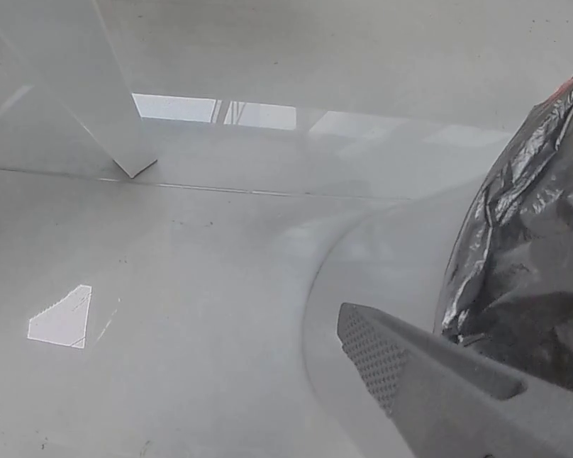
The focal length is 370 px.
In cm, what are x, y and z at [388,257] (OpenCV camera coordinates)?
(8.3, 2.4, 31.1)

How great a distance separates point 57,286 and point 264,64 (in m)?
0.243

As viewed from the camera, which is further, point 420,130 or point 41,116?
point 420,130

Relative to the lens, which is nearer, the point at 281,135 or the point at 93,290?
the point at 93,290

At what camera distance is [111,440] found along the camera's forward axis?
24.8cm

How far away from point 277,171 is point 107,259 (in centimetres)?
14.6

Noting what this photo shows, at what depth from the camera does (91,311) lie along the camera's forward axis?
0.246 meters

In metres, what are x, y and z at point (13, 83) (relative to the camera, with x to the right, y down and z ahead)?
(-0.221, -0.114, 0.228)

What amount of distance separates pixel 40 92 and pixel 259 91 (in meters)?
0.193

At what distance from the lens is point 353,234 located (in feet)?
0.998

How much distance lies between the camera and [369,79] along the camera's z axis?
1.037 feet

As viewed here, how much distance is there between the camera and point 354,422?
301 mm

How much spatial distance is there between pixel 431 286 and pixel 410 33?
0.752 feet

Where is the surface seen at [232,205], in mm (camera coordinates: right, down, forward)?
(-40, -17, 278)

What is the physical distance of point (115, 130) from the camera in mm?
156

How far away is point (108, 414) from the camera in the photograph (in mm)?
248

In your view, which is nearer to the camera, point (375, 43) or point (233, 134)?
point (233, 134)

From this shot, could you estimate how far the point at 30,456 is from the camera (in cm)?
22.9

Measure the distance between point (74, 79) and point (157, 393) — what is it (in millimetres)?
237

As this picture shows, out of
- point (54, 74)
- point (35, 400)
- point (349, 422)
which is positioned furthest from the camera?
point (349, 422)

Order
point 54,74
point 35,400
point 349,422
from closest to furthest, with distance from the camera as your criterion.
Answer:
1. point 54,74
2. point 35,400
3. point 349,422

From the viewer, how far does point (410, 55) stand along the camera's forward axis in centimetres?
33.1

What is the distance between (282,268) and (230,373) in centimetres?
8.6
